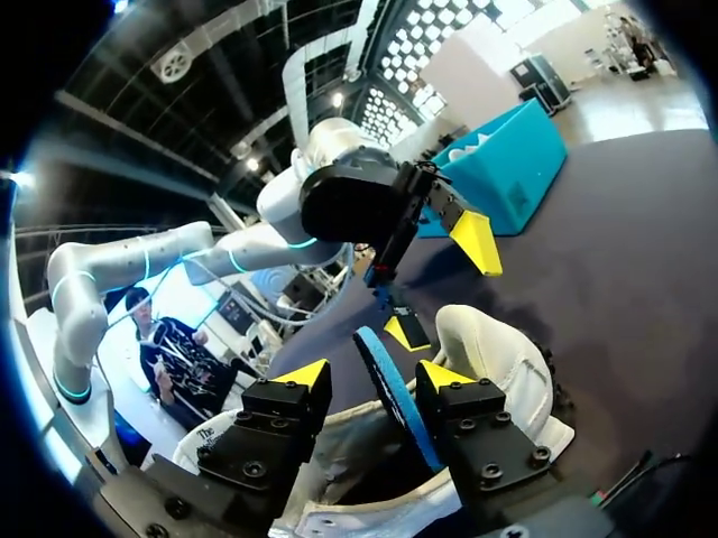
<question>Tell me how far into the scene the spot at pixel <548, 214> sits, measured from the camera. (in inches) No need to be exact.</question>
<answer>11 in.</answer>
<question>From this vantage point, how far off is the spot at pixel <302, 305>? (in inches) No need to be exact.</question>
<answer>102 in.</answer>
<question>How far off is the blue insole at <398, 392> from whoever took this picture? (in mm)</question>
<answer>93 mm.</answer>
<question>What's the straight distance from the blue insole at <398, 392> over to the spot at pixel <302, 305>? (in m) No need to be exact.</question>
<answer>2.65 m.</answer>
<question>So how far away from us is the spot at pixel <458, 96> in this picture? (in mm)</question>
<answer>4288 mm.</answer>
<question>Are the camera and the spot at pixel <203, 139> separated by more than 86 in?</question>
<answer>Yes.</answer>
